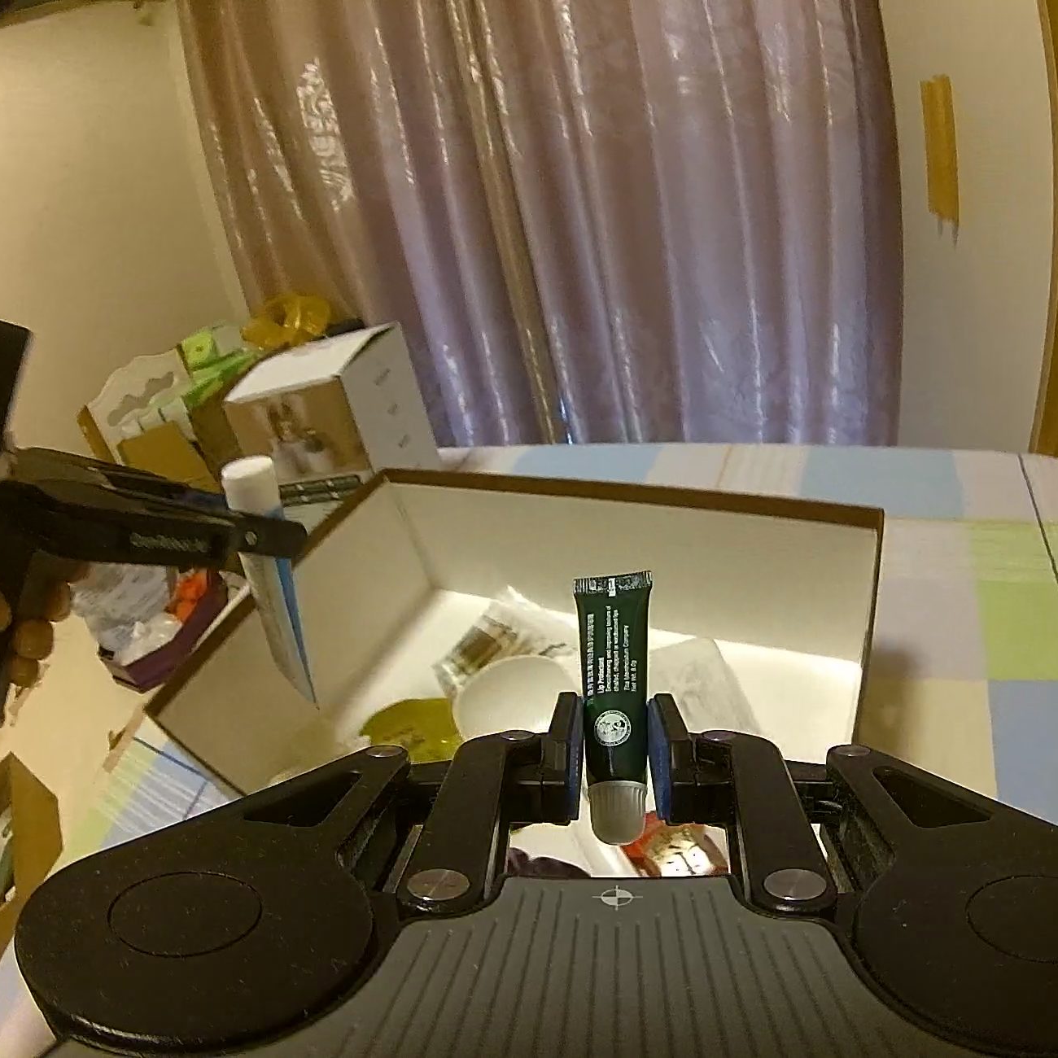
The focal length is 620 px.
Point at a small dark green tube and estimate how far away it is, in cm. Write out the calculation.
Pixel: (609, 604)
Edges: (583, 708), (645, 708)
Size in pixels = 645 - 583 = 62 px
True size: about 1.2 cm
Distance = focal length * true size / size in pixels = 620 * 1.2 / 62 = 12.0 cm
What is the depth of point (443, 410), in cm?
157.1
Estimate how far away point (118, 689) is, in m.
0.857
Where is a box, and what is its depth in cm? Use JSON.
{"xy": [334, 405], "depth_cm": 43.6}
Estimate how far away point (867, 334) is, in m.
1.224
